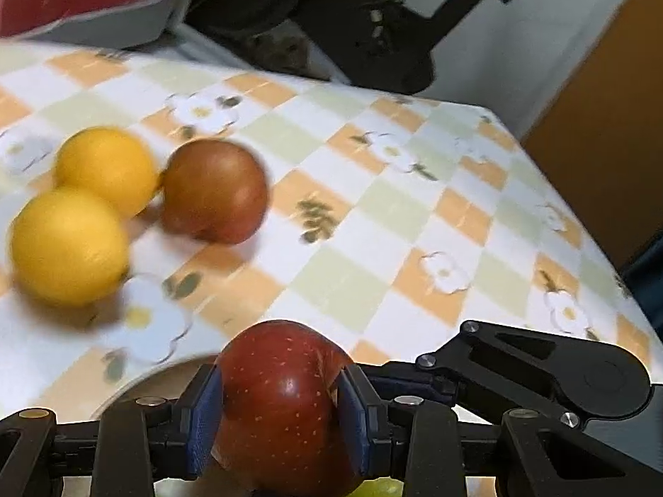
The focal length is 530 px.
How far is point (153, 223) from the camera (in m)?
0.32
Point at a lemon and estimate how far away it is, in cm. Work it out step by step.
Pixel: (69, 246)
Opposite edges: (69, 187), (69, 306)
Span in the image = 306 - 187 = 119 px
True span ≈ 5.7 cm
Depth = focal length * true span / span in the image = 530 * 5.7 / 119 = 25.4 cm
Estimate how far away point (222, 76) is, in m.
0.47
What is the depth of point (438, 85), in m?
1.46
